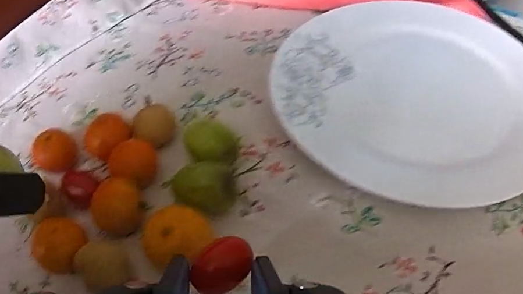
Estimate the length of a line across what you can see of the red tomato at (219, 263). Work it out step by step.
Actual size ≈ 1.6 cm
Endpoints: (204, 248), (239, 283)
Size in the image = √((239 − 204)² + (283 − 248)²) = 49 px
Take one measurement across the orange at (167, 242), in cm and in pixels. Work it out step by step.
Actual size ≈ 3.4 cm
Endpoints: (150, 261), (197, 211)
Size in the image = √((197 − 150)² + (261 − 211)²) = 69 px
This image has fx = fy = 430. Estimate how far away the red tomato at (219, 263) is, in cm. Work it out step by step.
Distance from the camera = focal length × actual size / size in the image = 430 × 1.6 / 49 = 14.0 cm
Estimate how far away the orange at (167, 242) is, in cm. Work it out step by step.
Distance from the camera = focal length × actual size / size in the image = 430 × 3.4 / 69 = 21.2 cm
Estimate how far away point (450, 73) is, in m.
0.27
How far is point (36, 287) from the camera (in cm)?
22.7
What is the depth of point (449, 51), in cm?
28.6
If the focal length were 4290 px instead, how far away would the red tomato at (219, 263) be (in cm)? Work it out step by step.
Distance from the camera = focal length × actual size / size in the image = 4290 × 1.6 / 49 = 140.1 cm
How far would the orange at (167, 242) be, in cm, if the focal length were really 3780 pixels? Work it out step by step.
Distance from the camera = focal length × actual size / size in the image = 3780 × 3.4 / 69 = 186.3 cm
